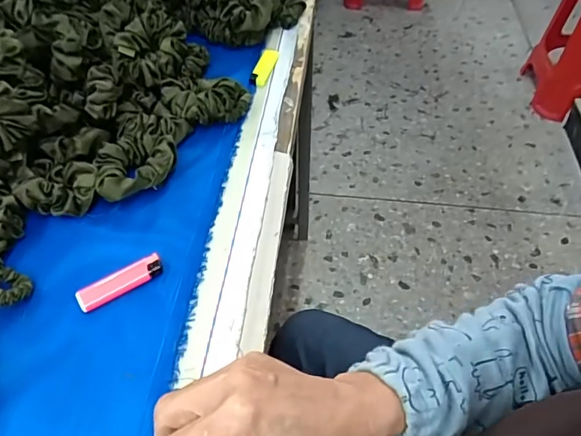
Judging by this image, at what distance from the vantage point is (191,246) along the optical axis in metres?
0.50

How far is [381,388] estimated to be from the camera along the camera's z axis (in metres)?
0.30

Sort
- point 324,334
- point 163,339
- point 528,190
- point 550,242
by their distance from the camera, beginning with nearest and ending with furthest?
point 163,339
point 324,334
point 550,242
point 528,190

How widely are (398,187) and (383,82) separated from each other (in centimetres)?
73.8

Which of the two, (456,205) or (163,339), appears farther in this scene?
(456,205)

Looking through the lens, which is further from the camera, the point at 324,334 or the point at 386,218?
the point at 386,218

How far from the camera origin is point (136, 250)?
19.48 inches

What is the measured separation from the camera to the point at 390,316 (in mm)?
1328

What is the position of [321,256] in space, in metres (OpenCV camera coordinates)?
(0.099, 0.120, 1.492)

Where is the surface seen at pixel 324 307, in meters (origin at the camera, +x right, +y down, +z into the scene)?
(0.096, 0.253, 1.352)

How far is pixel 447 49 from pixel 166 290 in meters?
2.54

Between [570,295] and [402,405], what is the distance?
0.16 meters

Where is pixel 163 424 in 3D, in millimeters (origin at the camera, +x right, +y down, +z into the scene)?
(-72, 117, 271)

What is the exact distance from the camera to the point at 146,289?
45.7 centimetres

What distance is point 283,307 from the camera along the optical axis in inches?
52.88

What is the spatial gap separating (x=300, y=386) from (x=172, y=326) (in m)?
0.19

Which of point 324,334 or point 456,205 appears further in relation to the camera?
point 456,205

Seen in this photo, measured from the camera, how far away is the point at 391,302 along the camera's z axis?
53.49 inches

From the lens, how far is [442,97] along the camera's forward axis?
2.15m

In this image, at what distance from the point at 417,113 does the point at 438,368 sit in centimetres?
190.5

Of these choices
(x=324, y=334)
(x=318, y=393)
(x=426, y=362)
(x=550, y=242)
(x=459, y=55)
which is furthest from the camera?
(x=459, y=55)

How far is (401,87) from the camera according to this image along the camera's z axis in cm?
221.7

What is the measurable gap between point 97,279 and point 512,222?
1.49 metres
